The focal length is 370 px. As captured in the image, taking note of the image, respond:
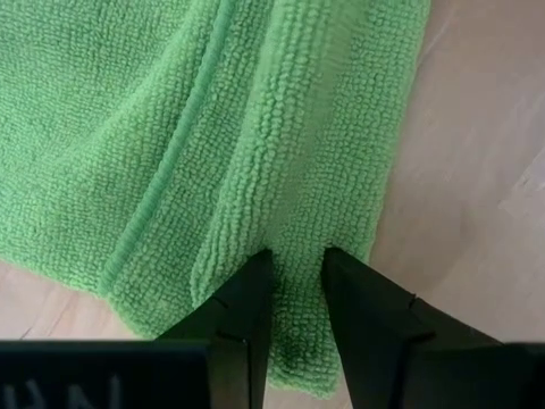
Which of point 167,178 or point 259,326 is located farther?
point 167,178

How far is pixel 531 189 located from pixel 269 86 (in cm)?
7.4

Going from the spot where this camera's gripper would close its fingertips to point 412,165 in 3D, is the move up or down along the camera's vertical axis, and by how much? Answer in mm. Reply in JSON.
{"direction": "up", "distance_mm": 31}

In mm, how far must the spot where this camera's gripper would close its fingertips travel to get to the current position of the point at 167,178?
49

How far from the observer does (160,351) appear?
0.113 feet

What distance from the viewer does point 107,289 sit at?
0.115m

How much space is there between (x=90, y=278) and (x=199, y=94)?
0.069 m

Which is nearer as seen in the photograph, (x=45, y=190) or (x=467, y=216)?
(x=467, y=216)

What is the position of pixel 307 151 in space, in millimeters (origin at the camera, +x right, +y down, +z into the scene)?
(10, -15, 105)

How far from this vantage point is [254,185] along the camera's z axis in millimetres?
104

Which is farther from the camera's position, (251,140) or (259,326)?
(251,140)

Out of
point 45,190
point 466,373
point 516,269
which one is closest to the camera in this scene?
point 466,373

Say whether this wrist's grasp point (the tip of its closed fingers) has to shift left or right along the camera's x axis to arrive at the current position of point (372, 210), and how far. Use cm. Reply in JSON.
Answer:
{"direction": "right", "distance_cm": 2.0}

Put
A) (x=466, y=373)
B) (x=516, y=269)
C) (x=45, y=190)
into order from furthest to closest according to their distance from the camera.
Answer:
(x=45, y=190), (x=516, y=269), (x=466, y=373)

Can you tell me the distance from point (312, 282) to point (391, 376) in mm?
43

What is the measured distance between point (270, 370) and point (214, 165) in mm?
62

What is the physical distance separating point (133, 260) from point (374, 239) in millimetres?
73

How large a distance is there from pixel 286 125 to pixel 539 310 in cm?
8.1

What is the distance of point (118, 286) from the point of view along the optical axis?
0.373ft

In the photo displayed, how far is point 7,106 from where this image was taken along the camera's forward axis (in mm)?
127

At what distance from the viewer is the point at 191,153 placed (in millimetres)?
112

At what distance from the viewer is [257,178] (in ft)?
0.341

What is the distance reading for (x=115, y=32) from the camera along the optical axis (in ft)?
0.389

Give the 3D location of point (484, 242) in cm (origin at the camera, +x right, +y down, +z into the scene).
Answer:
(5.5, 1.0, 9.7)

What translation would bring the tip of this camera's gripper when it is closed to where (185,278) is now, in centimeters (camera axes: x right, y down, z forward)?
(-3.4, 0.3, 0.3)

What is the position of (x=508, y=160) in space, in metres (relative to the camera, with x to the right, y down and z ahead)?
(0.061, -0.011, 0.096)

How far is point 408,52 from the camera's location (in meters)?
0.102
